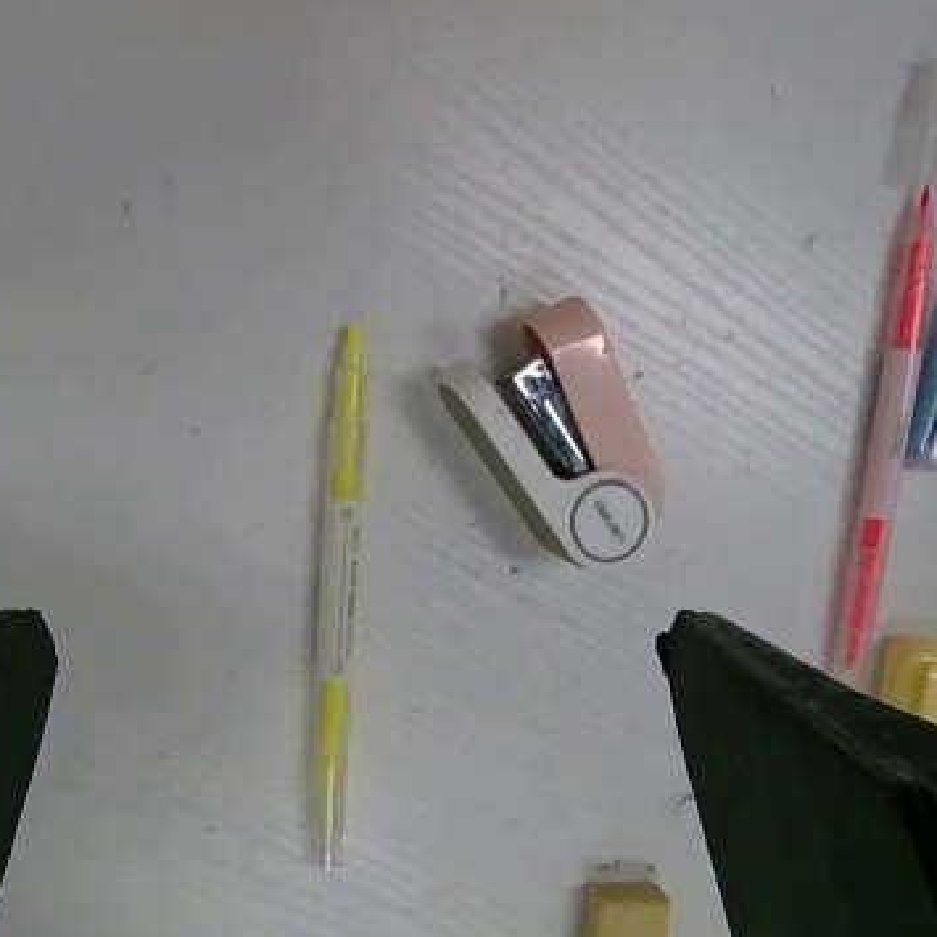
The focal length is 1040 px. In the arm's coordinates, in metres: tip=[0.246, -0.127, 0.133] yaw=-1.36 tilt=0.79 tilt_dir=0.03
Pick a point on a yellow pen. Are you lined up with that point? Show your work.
Yellow pen: pixel (341, 526)
Going straight down, the gripper lands at: (291, 524)
Gap right in the picture ≈ 0.013 m
Gap up in the picture ≈ -0.001 m
Picture right, in the arm's axes = (cos(yaw), sin(yaw)) = (cos(-1.36), sin(-1.36)) = (0.209, -0.978)
Picture up, in the arm's axes = (-sin(yaw), cos(yaw)) = (0.978, 0.209)
Move = gap right × picture right + gap up × picture up = 0.013 × (0.209, -0.978) + (-0.001) × (0.978, 0.209) = (0.002, -0.013) m
Target = tip + move = (0.246, -0.127) + (0.002, -0.013) = (0.248, -0.140) m
Distance to move = √(0.002² + (-0.013)²) = 0.013 m
Lined up (within 0.02 m)? 0.013 < 0.02, so yes
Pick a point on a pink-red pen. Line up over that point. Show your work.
Pink-red pen: pixel (898, 376)
Going straight down, the gripper lands at: (291, 524)
Gap right in the picture ≈ 0.171 m
Gap up in the picture ≈ 0.037 m
Picture right, in the arm's axes = (cos(yaw), sin(yaw)) = (cos(-1.36), sin(-1.36)) = (0.209, -0.978)
Picture up, in the arm's axes = (-sin(yaw), cos(yaw)) = (0.978, 0.209)
Move = gap right × picture right + gap up × picture up = 0.171 × (0.209, -0.978) + 0.037 × (0.978, 0.209) = (0.072, -0.160) m
Target = tip + move = (0.246, -0.127) + (0.072, -0.160) = (0.318, -0.287) m
Distance to move = √(0.072² + (-0.160)²) = 0.175 m
Lined up before the move (within 0.02 m)? 0.175 ≥ 0.02, so no
